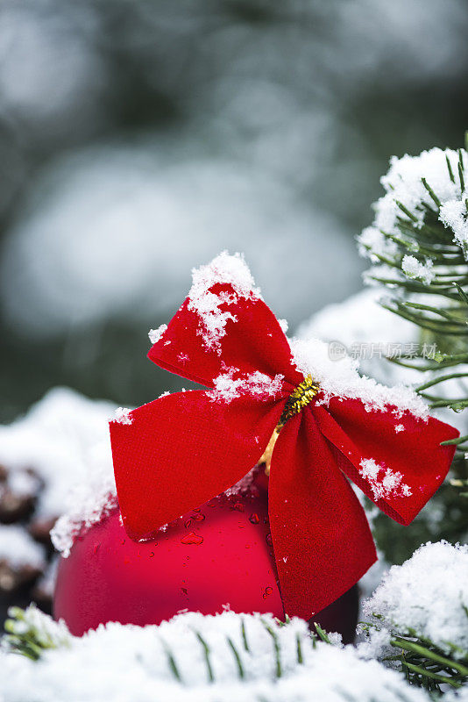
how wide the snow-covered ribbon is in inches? about 2.9 inches
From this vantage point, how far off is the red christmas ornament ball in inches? about 8.0 inches
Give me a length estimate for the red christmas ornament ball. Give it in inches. about 2.7 inches
